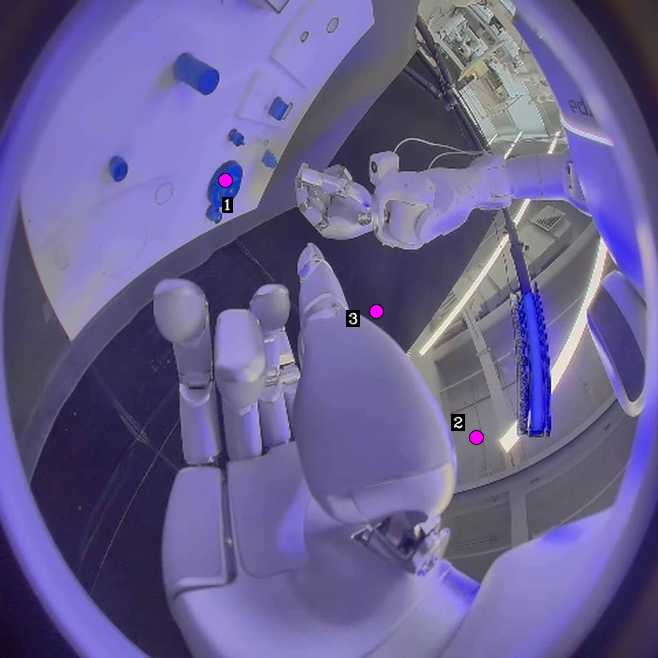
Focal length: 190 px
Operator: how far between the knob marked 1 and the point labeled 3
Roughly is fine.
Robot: 1153 mm
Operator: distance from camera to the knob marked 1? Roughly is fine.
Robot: 197 mm
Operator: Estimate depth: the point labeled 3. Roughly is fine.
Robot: 1236 mm
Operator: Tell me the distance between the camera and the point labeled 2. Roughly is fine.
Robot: 1849 mm
